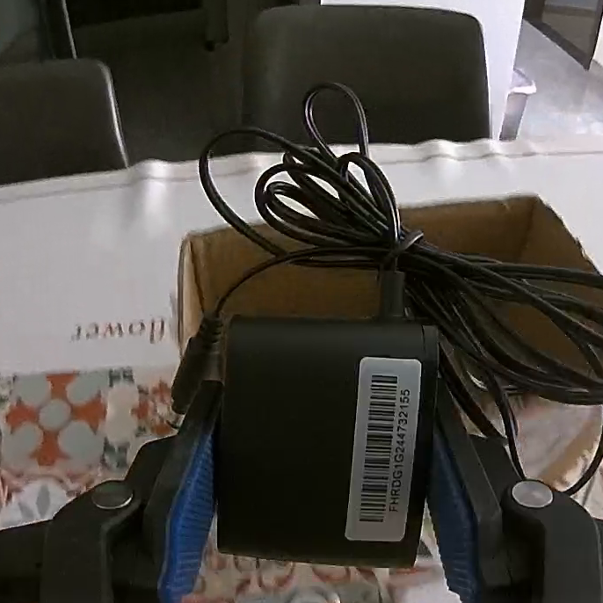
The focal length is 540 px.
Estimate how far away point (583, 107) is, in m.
2.37
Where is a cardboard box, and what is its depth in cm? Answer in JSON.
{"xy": [509, 229], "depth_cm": 35.0}
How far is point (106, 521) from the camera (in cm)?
6.8
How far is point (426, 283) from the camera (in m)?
0.12
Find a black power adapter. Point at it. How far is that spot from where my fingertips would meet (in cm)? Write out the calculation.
Where the fingertips would meet: at (319, 399), depth ≈ 13.1 cm
Black power adapter: at (323, 444), depth ≈ 9.7 cm
Forward = object depth − fingertip depth = 9.7 − 13.1 = -3.4 cm
Right of the fingertips ≈ 0.1 cm
Down from the fingertips ≈ 0.0 cm
Straight-line distance = √(forward² + right² + down²) = √((-3.4)² + 0.1² + 0.0²) = 3.4 cm
